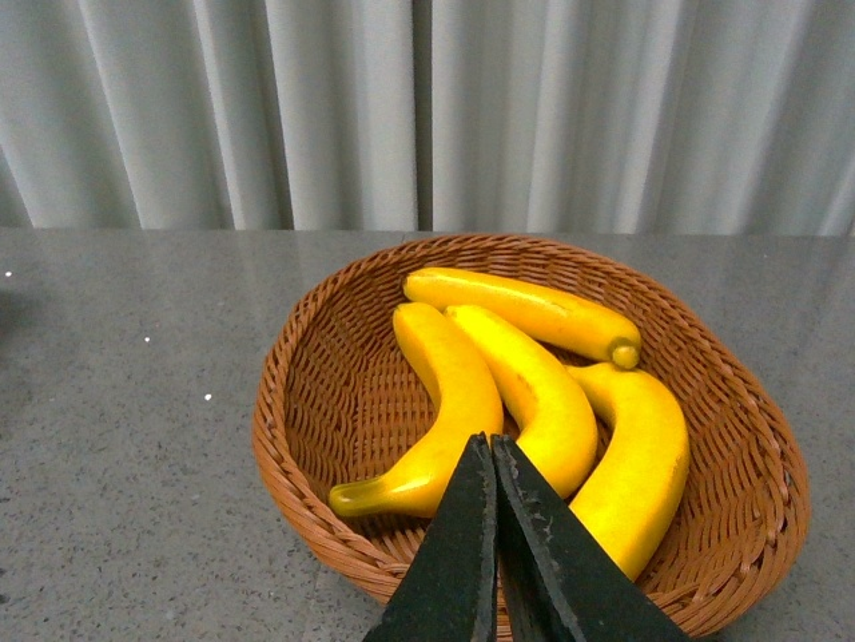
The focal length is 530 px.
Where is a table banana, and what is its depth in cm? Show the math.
Pixel: (563, 320)
Endpoints: (415, 271), (641, 346)
Size in pixels = √((641 - 415)² + (346 - 271)²) = 238 px
True size ≈ 17.7 cm
Depth = focal length · true size / size in pixels = 530 · 17.7 / 238 = 39.4 cm
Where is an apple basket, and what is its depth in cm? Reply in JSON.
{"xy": [342, 407], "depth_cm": 33.8}
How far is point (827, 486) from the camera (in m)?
0.306
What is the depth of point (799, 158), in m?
0.629
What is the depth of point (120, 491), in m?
0.299
